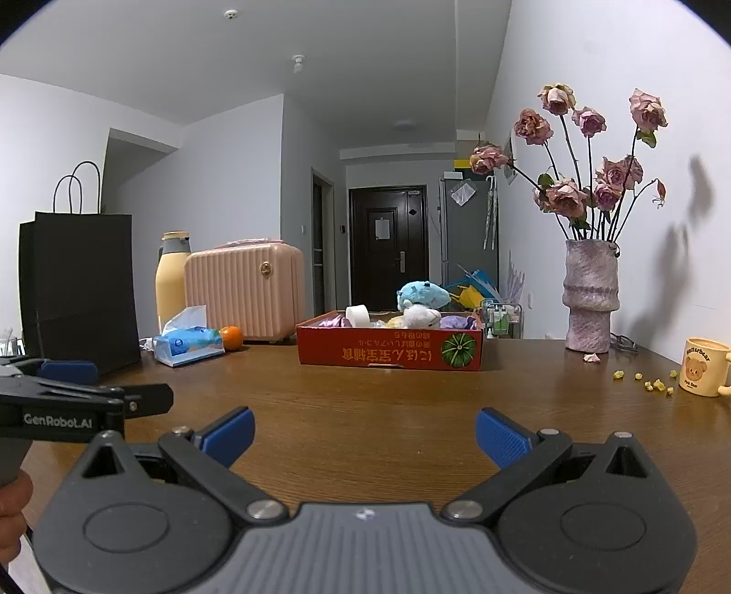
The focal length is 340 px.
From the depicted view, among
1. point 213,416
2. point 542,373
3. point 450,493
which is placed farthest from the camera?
point 542,373

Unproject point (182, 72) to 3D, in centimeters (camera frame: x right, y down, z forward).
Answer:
(-157.8, -220.8, 196.3)

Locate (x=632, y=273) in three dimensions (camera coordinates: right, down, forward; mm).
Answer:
(715, -153, 699)

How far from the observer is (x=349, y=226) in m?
5.054

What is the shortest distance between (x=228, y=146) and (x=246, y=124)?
0.289 metres

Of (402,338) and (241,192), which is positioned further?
(241,192)

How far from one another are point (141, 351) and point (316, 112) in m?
3.523

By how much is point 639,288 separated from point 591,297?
267 mm

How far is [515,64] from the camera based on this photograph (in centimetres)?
149.0

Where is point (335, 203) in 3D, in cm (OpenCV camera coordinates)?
(-43.6, -175.3, 447.4)

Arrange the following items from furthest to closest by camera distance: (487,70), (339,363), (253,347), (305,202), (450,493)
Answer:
(305,202)
(487,70)
(253,347)
(339,363)
(450,493)

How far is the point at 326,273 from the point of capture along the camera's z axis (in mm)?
4403

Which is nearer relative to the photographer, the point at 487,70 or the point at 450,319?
the point at 450,319

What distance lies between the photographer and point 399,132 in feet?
12.781

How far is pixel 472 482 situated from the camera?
9.93 inches

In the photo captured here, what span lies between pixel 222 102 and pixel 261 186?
43.10 inches

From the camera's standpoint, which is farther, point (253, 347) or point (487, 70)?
point (487, 70)

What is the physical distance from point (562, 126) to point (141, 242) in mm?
4170

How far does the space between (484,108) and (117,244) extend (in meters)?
3.460

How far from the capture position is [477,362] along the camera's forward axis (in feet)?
1.773

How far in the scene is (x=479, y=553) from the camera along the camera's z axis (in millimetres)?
44

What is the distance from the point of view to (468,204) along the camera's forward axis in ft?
9.836

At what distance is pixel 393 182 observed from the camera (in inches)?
186.85
